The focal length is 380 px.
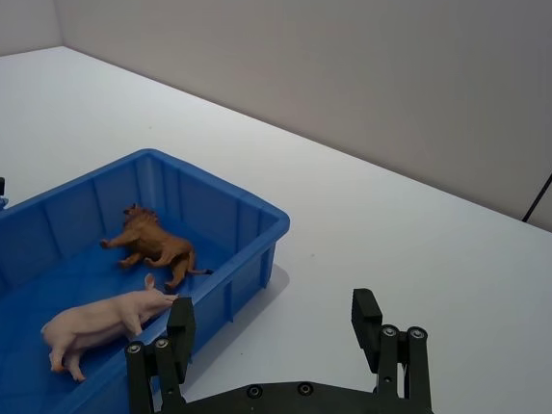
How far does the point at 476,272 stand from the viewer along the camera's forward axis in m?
0.39

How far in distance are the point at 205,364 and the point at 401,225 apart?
26.9cm

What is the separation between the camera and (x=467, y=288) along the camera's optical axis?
37.0 centimetres

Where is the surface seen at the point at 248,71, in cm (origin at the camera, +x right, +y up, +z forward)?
(-4.5, 21.7, 60.7)

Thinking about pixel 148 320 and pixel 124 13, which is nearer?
pixel 148 320

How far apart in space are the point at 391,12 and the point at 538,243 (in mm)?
315

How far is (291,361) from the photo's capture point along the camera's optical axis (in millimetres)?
289

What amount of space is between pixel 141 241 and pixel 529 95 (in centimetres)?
42.8

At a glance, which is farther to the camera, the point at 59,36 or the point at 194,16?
the point at 59,36

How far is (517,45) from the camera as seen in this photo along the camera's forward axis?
0.40 metres

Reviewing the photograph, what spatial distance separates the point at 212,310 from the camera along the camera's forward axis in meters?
0.28

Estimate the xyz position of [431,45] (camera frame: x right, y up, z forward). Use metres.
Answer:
(0.180, 0.187, 0.444)

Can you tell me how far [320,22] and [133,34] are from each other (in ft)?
1.32

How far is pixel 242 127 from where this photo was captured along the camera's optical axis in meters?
0.60

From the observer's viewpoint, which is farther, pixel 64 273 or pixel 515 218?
pixel 515 218

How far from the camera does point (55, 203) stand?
31.2 cm

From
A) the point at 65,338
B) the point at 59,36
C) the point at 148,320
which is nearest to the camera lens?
the point at 65,338

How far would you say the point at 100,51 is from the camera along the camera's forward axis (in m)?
0.80

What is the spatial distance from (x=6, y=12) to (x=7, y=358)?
775 millimetres

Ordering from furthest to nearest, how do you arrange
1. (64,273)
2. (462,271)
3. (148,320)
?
(462,271) > (64,273) > (148,320)

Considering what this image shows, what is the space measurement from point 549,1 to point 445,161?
19.1cm

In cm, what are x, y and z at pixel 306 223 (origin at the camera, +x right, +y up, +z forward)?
(3.4, -1.9, 42.5)

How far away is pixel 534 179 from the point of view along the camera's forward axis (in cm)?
44.8
